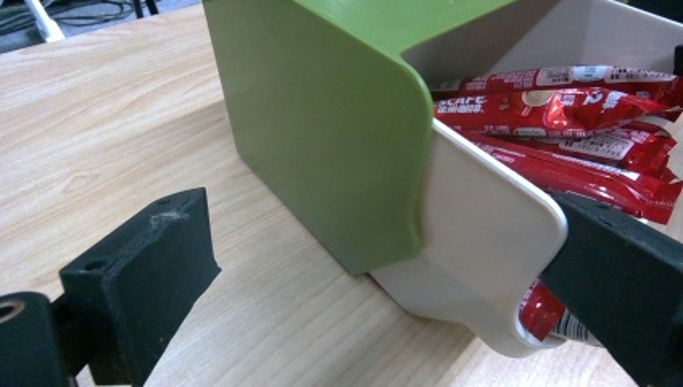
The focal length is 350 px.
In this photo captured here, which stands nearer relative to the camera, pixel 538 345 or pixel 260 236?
pixel 538 345

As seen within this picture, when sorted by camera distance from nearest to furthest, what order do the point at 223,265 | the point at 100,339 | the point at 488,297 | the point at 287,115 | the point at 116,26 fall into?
the point at 100,339
the point at 488,297
the point at 287,115
the point at 223,265
the point at 116,26

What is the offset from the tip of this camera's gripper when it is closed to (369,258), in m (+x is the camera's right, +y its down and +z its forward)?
(0.003, 0.022, 0.048)

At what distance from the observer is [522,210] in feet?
0.256

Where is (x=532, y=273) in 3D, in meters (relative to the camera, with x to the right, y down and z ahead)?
(0.048, 0.020, 0.087)

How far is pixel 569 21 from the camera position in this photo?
0.551ft

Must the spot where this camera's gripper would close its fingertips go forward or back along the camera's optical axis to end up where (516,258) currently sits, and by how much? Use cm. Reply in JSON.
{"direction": "back", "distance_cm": 2.6}

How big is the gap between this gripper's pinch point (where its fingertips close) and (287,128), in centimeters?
7.0

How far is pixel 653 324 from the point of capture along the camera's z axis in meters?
0.061

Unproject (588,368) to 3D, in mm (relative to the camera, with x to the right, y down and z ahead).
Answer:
(119, 84, 167)

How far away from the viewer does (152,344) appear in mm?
67

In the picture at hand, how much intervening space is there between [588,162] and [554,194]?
7.9 centimetres

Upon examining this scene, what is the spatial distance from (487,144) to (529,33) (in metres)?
0.076

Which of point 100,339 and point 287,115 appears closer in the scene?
point 100,339

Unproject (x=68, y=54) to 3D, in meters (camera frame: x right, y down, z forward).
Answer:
(-0.245, -0.125, 0.310)

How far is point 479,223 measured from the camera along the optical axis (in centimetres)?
9.2

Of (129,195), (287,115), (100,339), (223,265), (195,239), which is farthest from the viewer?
(129,195)

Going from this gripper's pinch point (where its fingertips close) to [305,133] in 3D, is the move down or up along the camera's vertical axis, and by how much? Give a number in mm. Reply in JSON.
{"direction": "up", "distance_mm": 34}

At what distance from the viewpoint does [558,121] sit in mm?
147

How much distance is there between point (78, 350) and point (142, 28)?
379mm

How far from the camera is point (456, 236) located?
114 millimetres

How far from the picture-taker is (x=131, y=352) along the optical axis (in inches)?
2.42

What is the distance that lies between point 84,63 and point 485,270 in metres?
0.360

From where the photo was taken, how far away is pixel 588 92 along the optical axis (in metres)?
0.145

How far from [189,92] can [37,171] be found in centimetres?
11.6

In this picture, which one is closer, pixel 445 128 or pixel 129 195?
pixel 445 128
